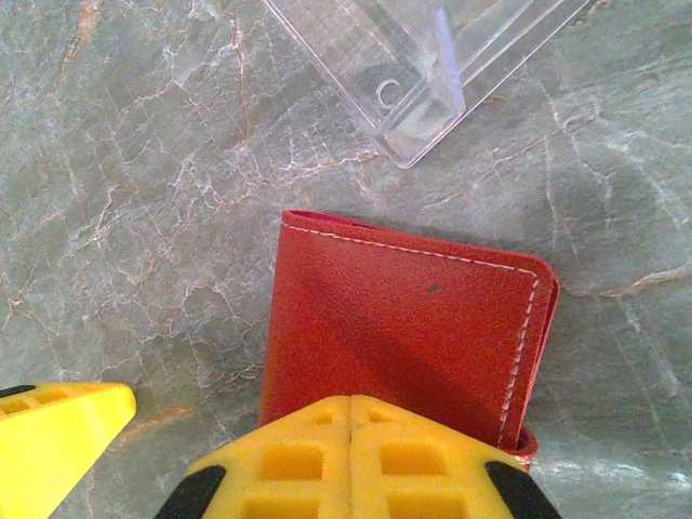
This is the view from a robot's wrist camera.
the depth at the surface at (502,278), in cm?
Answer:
9.7 centimetres
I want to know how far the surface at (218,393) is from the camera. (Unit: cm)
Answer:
16.1 centimetres
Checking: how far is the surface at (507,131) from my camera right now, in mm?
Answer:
107 millimetres
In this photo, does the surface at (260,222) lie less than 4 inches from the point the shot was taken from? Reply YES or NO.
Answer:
NO
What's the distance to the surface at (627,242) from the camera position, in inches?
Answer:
3.8 inches
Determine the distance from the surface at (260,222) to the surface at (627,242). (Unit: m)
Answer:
0.107 metres
